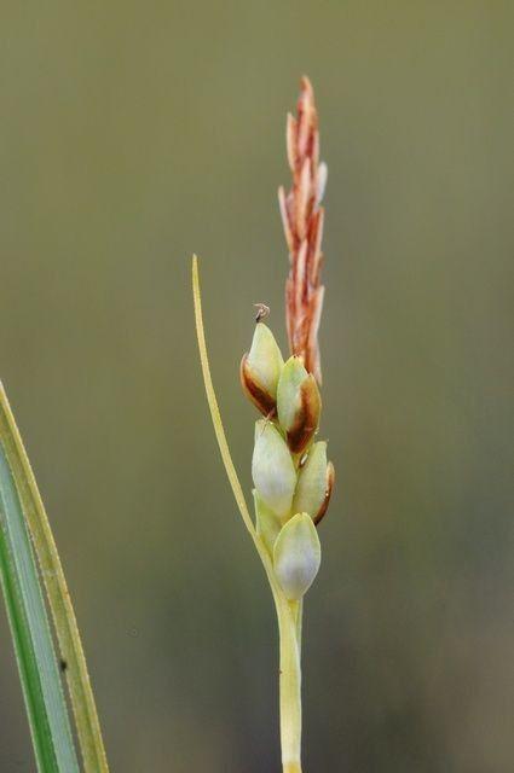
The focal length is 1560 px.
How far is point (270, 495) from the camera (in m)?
0.058
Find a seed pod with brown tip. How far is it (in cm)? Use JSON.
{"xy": [298, 405], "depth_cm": 5.5}
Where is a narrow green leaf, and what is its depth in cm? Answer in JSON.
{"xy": [221, 439], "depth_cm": 5.7}
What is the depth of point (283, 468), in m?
0.057
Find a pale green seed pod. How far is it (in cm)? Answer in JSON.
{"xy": [272, 469], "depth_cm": 5.7}
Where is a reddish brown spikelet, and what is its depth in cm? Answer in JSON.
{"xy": [305, 232], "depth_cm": 5.3}
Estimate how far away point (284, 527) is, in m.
0.058
